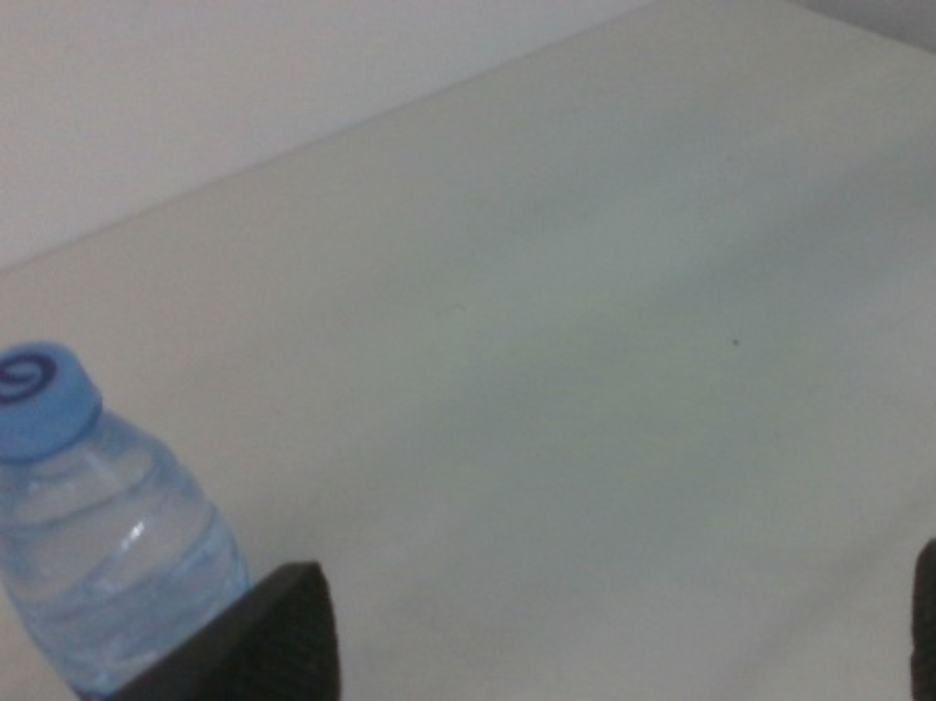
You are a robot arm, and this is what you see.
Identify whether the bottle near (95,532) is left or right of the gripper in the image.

For the bottle near (95,532), it's left.

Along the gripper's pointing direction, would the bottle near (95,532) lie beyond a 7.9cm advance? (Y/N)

Y

